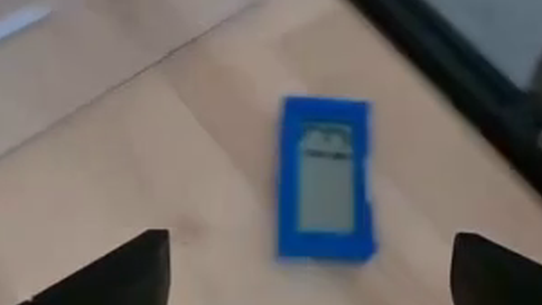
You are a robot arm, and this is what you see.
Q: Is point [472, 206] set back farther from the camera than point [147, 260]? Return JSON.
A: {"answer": true}
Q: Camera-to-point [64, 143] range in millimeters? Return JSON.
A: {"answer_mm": 226}
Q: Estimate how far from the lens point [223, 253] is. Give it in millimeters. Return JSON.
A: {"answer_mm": 213}
